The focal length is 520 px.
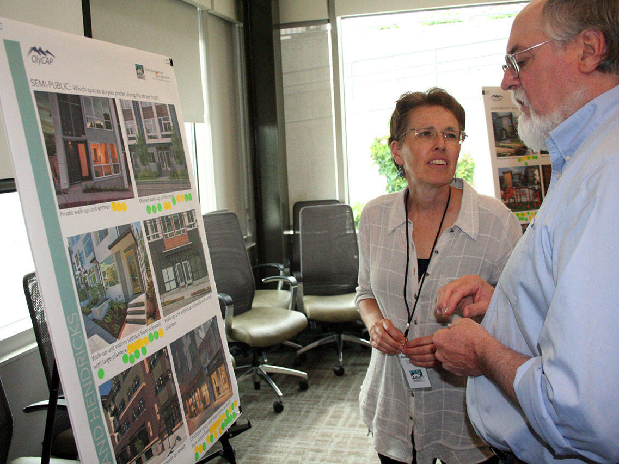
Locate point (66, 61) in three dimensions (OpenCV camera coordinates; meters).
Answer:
(-0.64, -0.45, 1.36)

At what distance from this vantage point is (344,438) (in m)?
2.98

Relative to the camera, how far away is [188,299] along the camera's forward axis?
5.65ft

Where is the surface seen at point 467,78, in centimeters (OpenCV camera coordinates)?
(210, -203, 685)

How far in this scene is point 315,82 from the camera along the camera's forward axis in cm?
473

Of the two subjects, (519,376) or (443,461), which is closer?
(519,376)

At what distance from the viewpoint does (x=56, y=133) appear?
1293 millimetres

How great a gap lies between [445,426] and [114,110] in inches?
54.5

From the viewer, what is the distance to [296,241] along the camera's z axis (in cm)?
446

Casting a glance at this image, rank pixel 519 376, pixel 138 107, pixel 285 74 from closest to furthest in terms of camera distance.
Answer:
1. pixel 519 376
2. pixel 138 107
3. pixel 285 74

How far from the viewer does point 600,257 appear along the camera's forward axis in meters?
0.79

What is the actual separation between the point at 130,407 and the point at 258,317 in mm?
2080

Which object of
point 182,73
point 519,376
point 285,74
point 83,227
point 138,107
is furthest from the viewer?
point 285,74

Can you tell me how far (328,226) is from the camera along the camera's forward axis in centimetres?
414

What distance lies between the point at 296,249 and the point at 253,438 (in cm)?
181

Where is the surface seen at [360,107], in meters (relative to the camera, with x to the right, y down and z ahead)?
(0.69, -1.69, 7.01)

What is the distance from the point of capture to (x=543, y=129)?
3.62 ft

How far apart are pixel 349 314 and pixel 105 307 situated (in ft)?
8.33

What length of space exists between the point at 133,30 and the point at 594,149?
302 cm

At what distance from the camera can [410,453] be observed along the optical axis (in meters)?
1.60

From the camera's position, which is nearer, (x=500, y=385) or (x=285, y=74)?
(x=500, y=385)

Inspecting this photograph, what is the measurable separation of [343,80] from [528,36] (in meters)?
3.92
